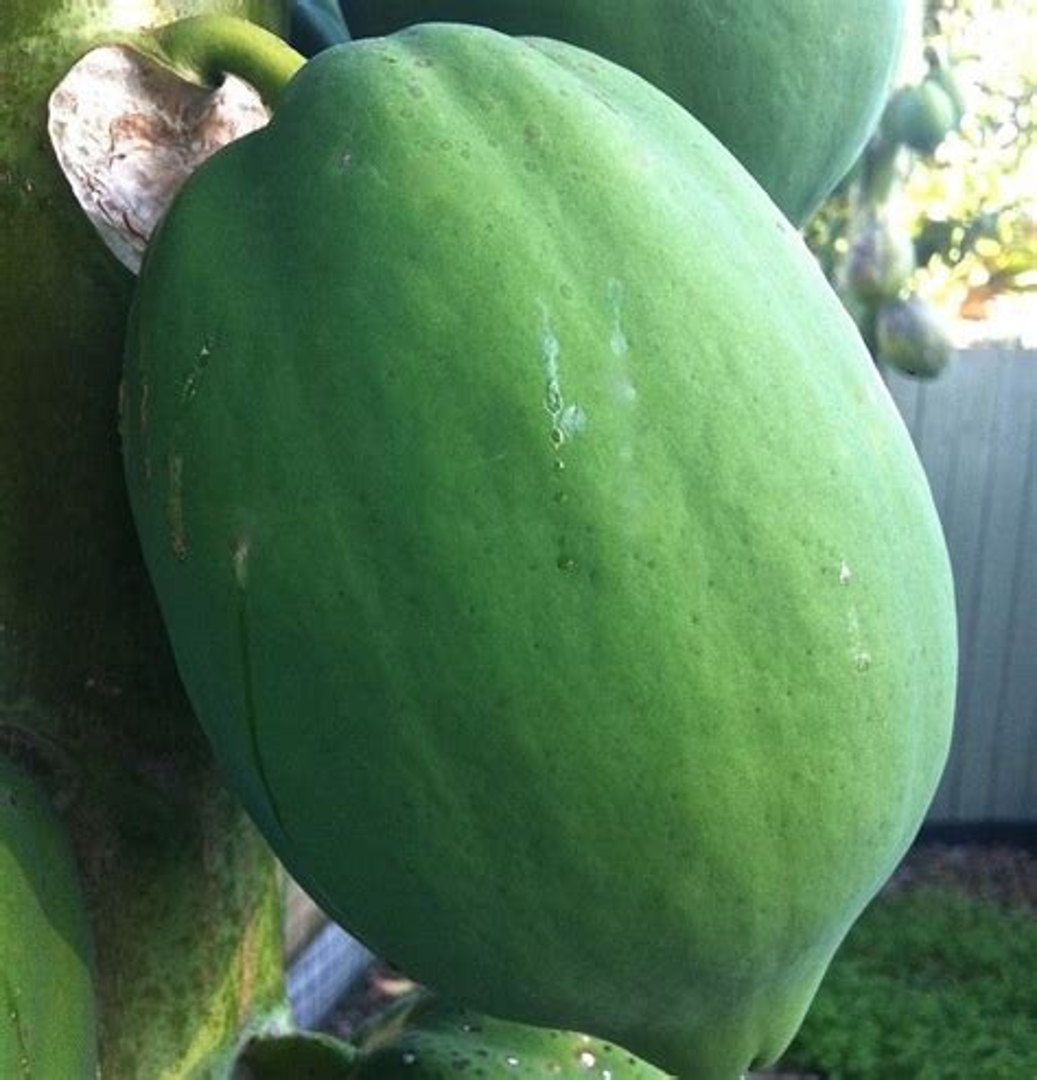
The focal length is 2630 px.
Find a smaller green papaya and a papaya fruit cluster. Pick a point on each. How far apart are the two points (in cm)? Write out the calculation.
Smaller green papaya: at (878, 259), depth ≈ 301.6 cm
Papaya fruit cluster: at (889, 235), depth ≈ 309.2 cm
Gap in the image plane ≈ 4.3 cm
Depth gap = 309.2 - 301.6 = 7.6 cm
Distance = √(gap in the image plane² + depth gap²) = √(4.3² + 7.6²) = 8.7 cm
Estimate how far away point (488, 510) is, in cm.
97.2
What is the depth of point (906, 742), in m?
1.000
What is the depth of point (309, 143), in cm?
99.8
